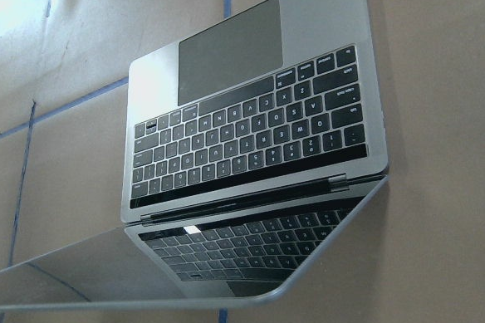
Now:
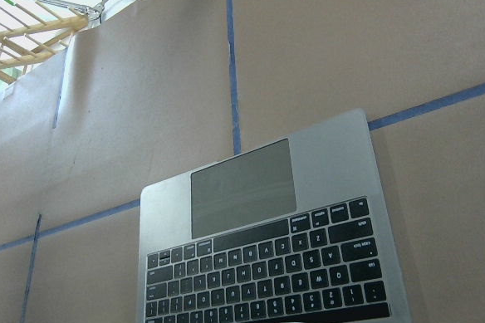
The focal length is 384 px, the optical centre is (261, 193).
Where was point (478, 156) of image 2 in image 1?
out of view
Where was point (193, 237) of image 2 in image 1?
[180, 103]
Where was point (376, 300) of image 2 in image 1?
[355, 143]
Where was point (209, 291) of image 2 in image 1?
[193, 152]
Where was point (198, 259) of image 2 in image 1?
[183, 124]
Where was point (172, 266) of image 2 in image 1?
[158, 133]
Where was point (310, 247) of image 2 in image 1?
[293, 100]
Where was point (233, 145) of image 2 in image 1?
[224, 11]
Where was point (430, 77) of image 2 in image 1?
out of view
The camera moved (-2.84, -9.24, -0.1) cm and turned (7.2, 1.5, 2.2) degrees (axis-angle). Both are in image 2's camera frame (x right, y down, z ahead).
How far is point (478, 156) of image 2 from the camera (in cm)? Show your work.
Match in image 1: out of view, so can't triangulate
Estimated depth ~ 31.9 cm
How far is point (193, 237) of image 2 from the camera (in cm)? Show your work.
Match in image 1: (180, 103)
Lens distortion: small
Corrected for the turn = (180, 103) rotated by (-7.2, -1.5, -2.2) degrees = (169, 156)
Disparity in y = 156 - 237 = -81 px
Pixels from centre = 156 - 193 = -37 px
Depth = (focal length * move down - pixels from centre * move ahead) / disparity = (384 * (-9.24) - (-37) * (-0.1)) / (-81) = (-3548.16 - 3.7) / (-81) = -3551.86 / (-81) = 43.9 cm
